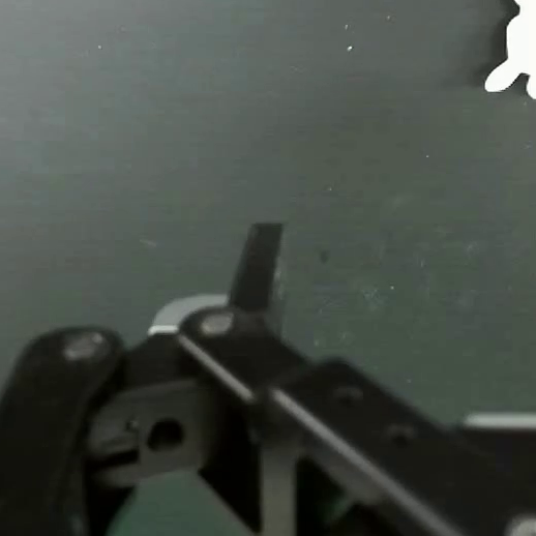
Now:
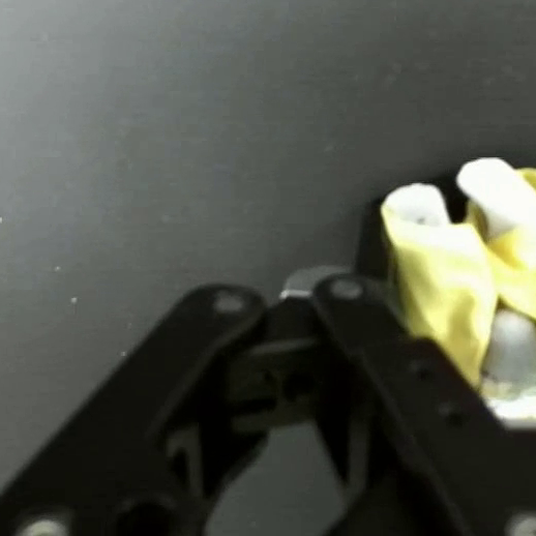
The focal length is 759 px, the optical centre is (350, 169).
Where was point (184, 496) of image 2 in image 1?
on the gripper
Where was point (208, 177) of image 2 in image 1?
out of view
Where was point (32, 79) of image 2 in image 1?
out of view
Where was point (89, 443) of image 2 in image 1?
on the gripper
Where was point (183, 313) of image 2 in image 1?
on the gripper
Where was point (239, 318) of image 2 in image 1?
on the gripper
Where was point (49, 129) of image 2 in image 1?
out of view
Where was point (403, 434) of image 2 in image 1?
on the gripper
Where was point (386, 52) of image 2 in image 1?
out of view
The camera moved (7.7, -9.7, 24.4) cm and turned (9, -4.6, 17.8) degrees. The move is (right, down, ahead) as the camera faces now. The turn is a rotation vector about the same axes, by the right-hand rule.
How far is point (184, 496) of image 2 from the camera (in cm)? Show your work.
Same point in image 1: it moves with the camera, so can't triangulate
Depth ≈ 8.5 cm
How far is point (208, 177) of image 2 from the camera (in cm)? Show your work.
Same point in image 1: out of view, so can't triangulate
Depth ≈ 16.5 cm
